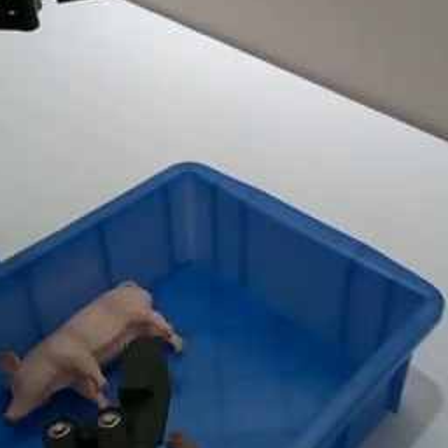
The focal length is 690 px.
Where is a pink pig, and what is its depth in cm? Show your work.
Position in the image: (67, 359)
Endpoints: (9, 405), (161, 316)
Size in pixels = sqrt((161 - 9)^2 + (405 - 316)^2) = 176 px
Real size: about 8.5 cm
Depth = focal length * real size / size in pixels = 690 * 8.5 / 176 = 33.3 cm
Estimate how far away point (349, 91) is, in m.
0.64
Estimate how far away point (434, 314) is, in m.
0.32
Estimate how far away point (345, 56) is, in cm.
62.7
